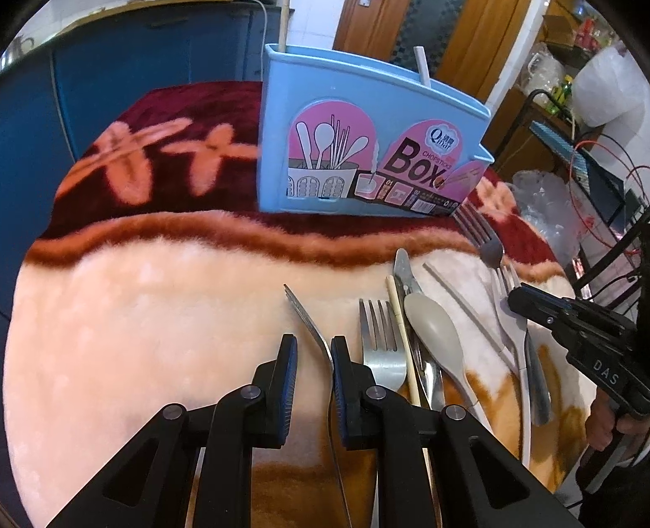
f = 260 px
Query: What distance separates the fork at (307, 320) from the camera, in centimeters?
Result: 12.9 centimeters
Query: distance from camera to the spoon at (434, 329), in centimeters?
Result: 13.5 centimeters
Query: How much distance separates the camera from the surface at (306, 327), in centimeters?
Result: 12.8 centimeters
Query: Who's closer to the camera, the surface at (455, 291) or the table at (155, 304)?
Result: the table at (155, 304)
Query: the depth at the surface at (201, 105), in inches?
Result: 10.0 inches
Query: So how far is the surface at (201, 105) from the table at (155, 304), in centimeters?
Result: 27.3 centimeters
